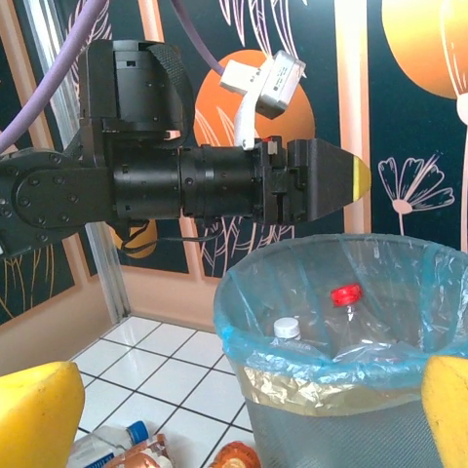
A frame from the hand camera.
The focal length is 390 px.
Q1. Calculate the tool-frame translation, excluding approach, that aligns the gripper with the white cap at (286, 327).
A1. Right: 47 millimeters and down: 211 millimeters.

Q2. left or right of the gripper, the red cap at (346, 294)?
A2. Right.

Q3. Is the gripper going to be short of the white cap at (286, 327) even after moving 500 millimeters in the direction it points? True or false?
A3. False.

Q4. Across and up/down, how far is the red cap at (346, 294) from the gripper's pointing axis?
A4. Right: 126 millimeters and down: 203 millimeters.

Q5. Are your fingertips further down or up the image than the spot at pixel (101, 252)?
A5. Down.

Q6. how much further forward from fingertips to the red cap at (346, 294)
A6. 327 millimeters.

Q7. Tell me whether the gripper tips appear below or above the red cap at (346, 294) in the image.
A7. Below.

